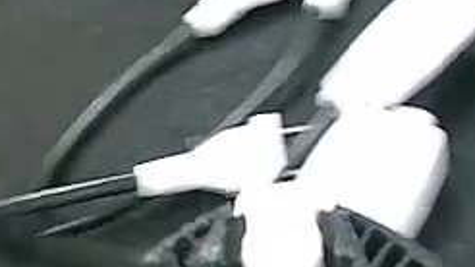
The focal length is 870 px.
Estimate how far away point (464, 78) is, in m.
0.271
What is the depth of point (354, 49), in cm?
25.9
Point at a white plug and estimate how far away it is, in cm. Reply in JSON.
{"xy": [240, 157], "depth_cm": 24.5}
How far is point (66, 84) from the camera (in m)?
0.279
